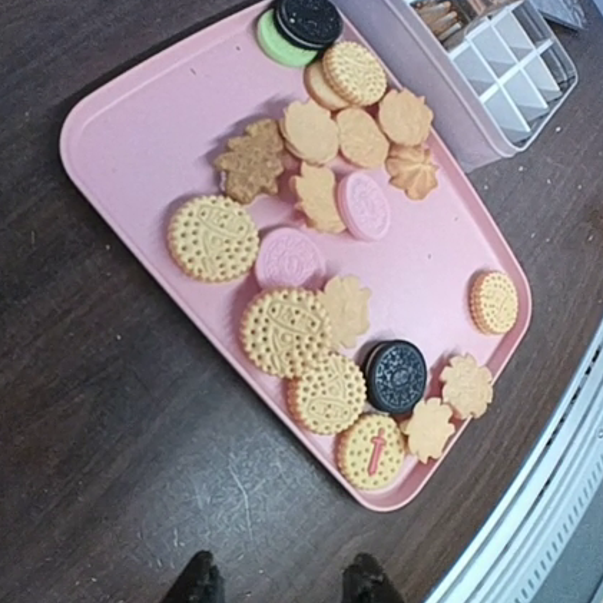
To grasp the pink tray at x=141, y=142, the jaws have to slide left.
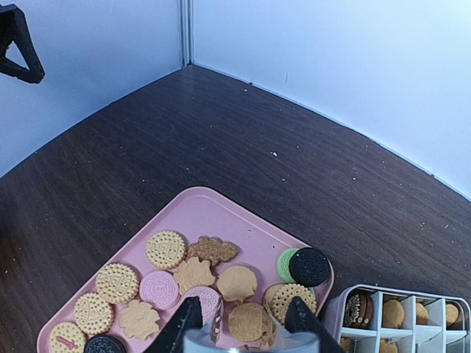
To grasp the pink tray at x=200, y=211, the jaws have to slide left.
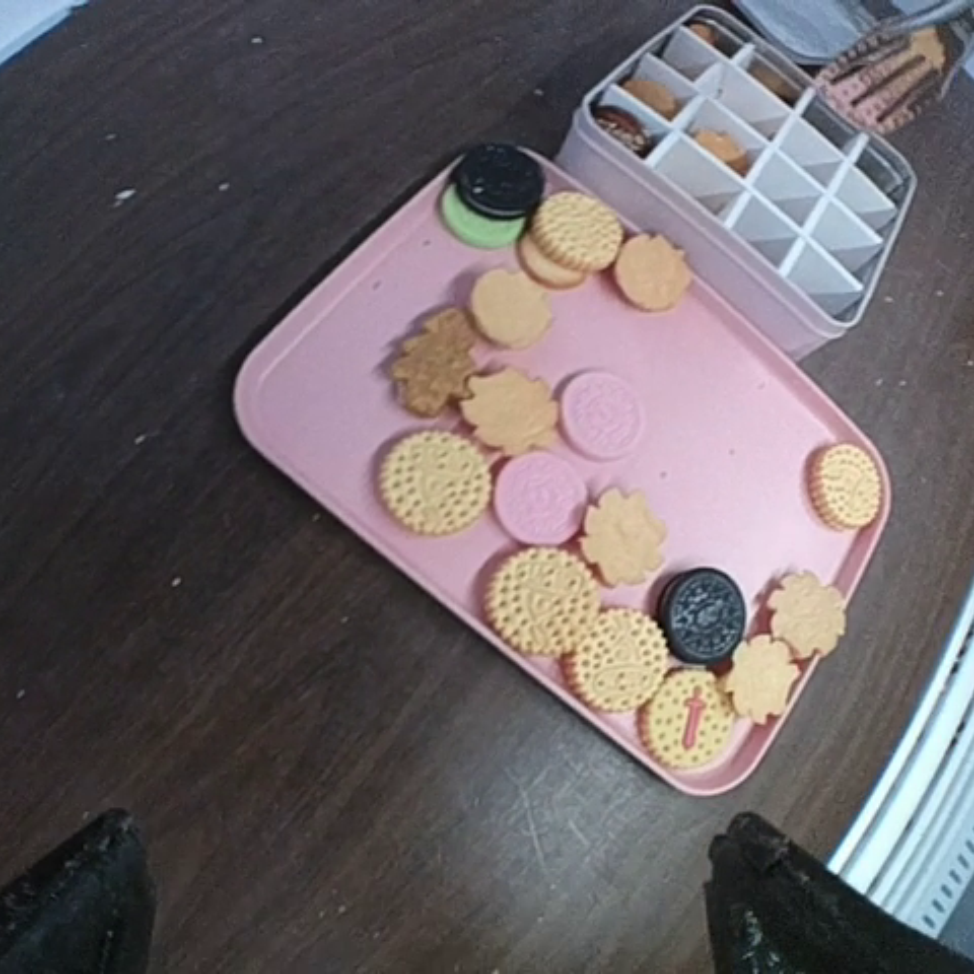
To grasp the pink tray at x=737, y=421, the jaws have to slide right.
